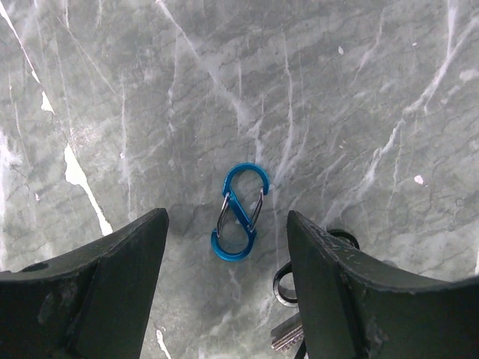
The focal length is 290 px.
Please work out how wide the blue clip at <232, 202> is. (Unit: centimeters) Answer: roughly 2.0 cm
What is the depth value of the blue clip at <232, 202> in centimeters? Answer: roughly 15.1 cm
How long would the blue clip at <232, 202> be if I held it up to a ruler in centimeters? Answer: roughly 5.3 cm
